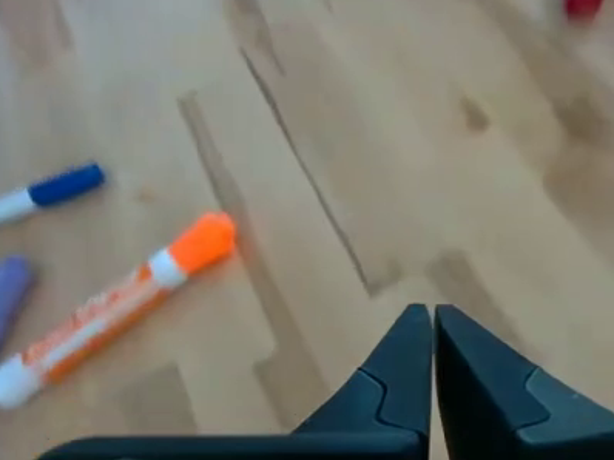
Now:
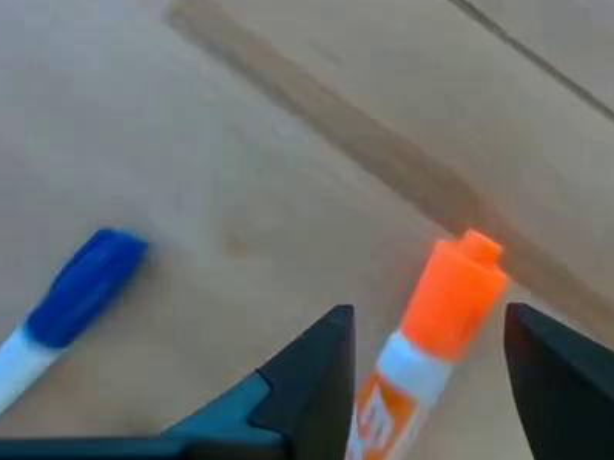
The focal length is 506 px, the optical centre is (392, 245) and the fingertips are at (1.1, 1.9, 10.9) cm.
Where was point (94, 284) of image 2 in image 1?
[74, 180]
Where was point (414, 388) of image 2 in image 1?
[157, 277]
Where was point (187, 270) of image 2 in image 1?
[116, 198]
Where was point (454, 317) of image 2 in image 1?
[200, 254]
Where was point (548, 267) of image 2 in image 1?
[259, 258]
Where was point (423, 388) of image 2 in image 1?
[161, 279]
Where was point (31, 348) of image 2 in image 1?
[26, 201]
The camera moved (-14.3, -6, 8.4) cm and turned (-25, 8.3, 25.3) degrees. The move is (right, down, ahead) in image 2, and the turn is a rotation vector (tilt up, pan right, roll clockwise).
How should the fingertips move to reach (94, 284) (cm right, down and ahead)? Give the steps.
In image 1: (74, 180)
Lens distortion: small
With the camera's turn undone = (74, 180) rotated by (25, -8.3, -25.3) degrees = (-130, 119)
Shift in x = -130 - 94 = -224 px
Pixels from centre = -130 - 392 = -522 px
Depth = (focal length * move right - pixels from centre * move ahead) / shift = (506 * (-14.3) - (-522) * 8.4) / (-224) = (-7235.8 - (-4384.8)) / (-224) = -2851 / (-224) = 12.7 cm
Right of the camera = (x - centre x) * depth / focal length = (94 - 392) * 12.7 / 506 = -7.5 cm
Down from the camera = (y - centre y) * depth / focal length = (284 - 245) * 12.7 / 506 = 1.0 cm
From the fingertips = (right, down, depth) - fingertips = (-7.5, 1.0, 12.7) - (1.1, 1.9, 10.9) = (-8.6, -0.9, 1.8) cm
If I closed now, would that point be between the fingertips? no
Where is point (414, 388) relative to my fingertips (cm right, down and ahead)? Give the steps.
In image 1: (157, 277)
Lens distortion: small
With the camera's turn undone = (157, 277) rotated by (25, -8.3, -25.3) degrees = (46, 178)
Shift in x = 46 - 414 = -368 px
Pixels from centre = 46 - 392 = -346 px
Depth = (focal length * move right - pixels from centre * move ahead) / shift = (506 * (-14.3) - (-346) * 8.4) / (-368) = (-7235.8 - (-2906.4)) / (-368) = -4329.4 / (-368) = 11.8 cm
Right of the camera = (x - centre x) * depth / focal length = (414 - 392) * 11.8 / 506 = 0.5 cm
Down from the camera = (y - centre y) * depth / focal length = (388 - 245) * 11.8 / 506 = 3.3 cm
From the fingertips = (right, down, depth) - fingertips = (0.5, 3.3, 11.8) - (1.1, 1.9, 10.9) = (-0.6, 1.4, 0.9) cm
If I closed now, would that point be between the fingertips? maybe
